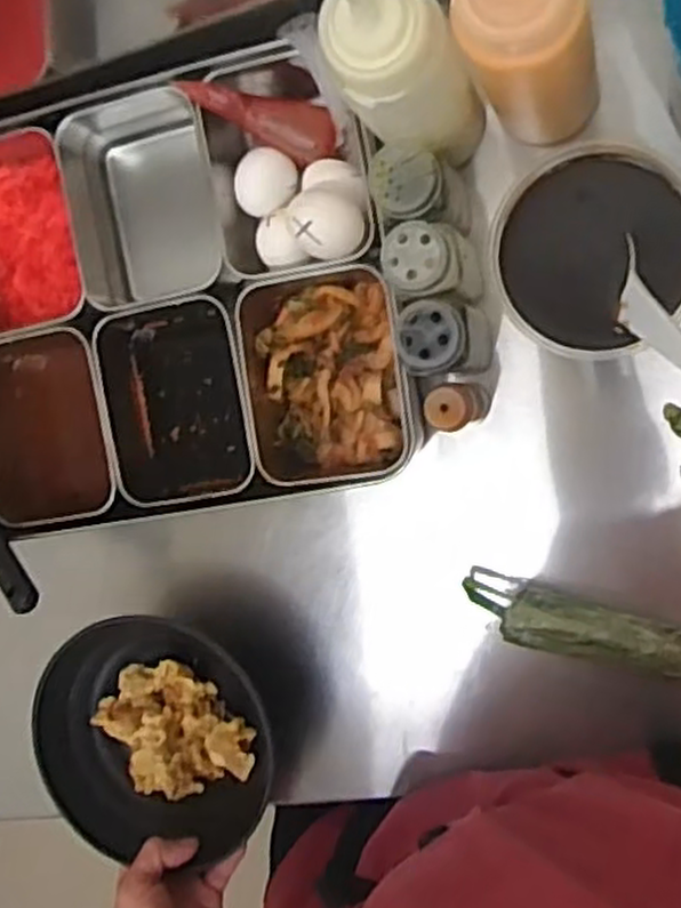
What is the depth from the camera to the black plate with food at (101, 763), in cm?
64.0
